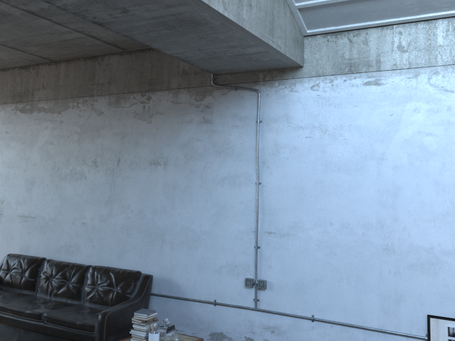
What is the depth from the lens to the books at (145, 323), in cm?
544.4
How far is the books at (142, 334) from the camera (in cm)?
543.1
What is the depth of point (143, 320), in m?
5.429
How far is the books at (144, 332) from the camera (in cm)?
543.4
